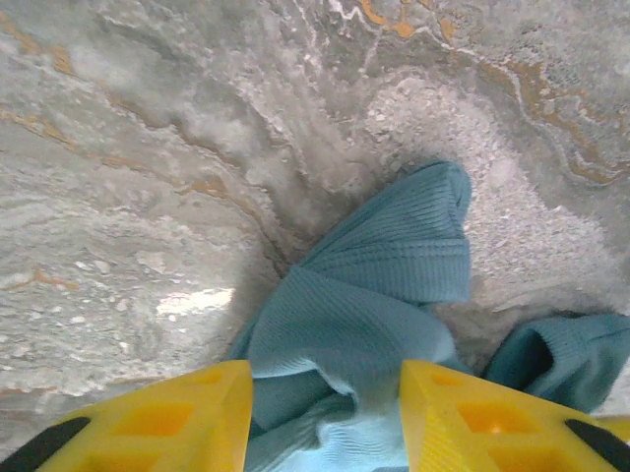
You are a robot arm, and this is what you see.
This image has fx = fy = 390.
From the fingertips, the distance to the teal cloth seen at column 327, row 344 comes to 0.025 m.
